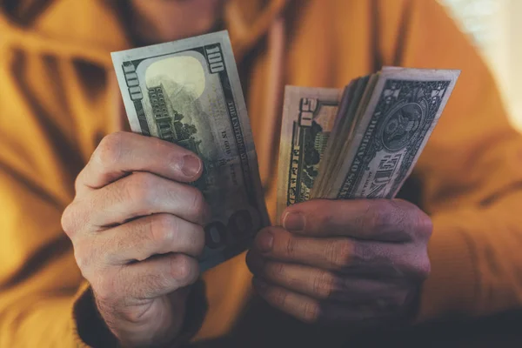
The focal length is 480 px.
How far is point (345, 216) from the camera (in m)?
0.259
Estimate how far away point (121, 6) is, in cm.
35.2
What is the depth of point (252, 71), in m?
0.354
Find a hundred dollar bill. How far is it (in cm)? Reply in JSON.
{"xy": [202, 127], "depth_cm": 26.7}
